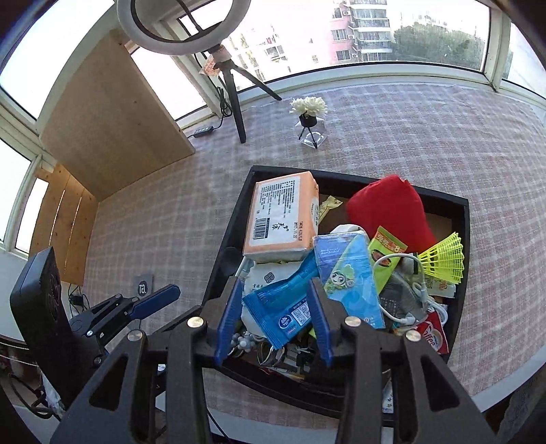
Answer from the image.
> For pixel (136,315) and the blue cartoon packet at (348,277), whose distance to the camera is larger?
the blue cartoon packet at (348,277)
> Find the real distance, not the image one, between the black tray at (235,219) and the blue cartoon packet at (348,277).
approximately 19.0 centimeters
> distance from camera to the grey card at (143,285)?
approximately 39.8 centimeters
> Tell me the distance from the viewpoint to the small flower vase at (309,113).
approximately 30.9 centimeters
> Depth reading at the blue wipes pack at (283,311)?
approximately 20.5 centimeters
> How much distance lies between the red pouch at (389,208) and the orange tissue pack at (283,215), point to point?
approximately 13.2 centimeters
